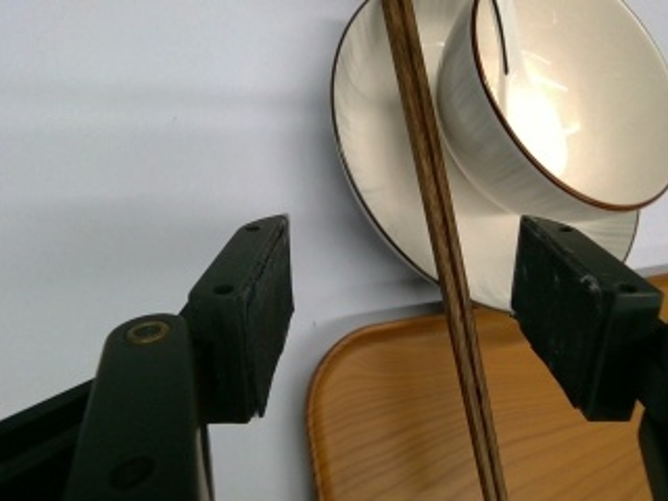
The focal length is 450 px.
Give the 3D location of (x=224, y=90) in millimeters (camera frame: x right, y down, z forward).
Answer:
(-48, -70, 204)

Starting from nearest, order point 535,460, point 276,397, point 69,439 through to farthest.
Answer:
point 69,439 → point 276,397 → point 535,460

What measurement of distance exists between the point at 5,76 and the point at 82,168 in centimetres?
4.2

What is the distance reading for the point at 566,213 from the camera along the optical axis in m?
0.174

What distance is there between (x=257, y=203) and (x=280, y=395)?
0.080 meters

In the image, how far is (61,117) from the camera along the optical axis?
17.8cm

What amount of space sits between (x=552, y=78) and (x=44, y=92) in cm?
22.1

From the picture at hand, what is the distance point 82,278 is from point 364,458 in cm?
12.5

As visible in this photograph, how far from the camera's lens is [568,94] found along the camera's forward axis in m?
0.216

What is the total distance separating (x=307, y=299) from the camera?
195 mm

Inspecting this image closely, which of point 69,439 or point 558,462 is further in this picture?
point 558,462

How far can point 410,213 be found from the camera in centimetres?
20.8

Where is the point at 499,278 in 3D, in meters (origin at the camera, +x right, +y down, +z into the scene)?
(0.081, 0.014, 0.214)

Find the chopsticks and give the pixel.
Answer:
[445, 228]

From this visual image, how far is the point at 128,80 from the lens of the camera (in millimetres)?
190

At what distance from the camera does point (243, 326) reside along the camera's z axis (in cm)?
7.7

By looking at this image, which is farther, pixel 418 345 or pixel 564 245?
pixel 418 345

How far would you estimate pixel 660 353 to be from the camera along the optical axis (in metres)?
0.069
